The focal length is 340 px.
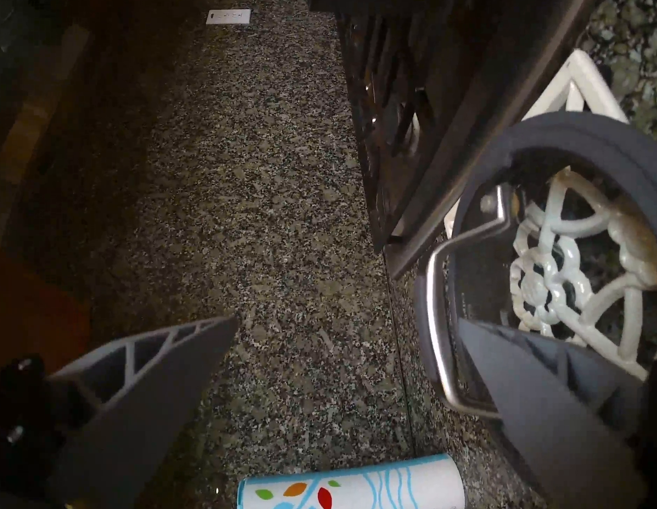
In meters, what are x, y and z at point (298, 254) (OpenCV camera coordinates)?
(-0.048, 0.001, 0.547)

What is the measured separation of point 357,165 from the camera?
62.8 cm

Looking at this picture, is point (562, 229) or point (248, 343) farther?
point (248, 343)

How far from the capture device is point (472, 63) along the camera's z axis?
201mm

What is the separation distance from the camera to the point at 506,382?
8.3 cm

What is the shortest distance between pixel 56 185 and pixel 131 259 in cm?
22.7

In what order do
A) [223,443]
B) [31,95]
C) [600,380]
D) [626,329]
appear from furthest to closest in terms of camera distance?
[31,95], [223,443], [626,329], [600,380]

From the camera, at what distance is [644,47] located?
105 millimetres

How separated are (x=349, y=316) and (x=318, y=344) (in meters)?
0.06

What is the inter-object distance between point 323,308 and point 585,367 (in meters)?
0.45

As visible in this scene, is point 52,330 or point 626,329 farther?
point 52,330

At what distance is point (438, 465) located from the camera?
0.32 meters

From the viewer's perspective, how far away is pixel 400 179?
1.207ft

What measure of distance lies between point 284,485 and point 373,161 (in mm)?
400

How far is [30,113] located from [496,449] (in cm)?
85.6

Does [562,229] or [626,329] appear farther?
[562,229]

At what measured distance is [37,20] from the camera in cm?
52.8

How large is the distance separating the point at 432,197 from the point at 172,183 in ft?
1.52

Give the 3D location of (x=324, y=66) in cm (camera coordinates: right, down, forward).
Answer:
(-1.1, -43.3, 74.0)

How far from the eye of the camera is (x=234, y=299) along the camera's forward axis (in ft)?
1.67

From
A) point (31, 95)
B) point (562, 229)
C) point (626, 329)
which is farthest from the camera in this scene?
point (31, 95)

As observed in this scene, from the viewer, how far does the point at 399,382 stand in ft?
1.56

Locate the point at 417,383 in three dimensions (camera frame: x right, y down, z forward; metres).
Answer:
(0.112, 0.164, 0.423)
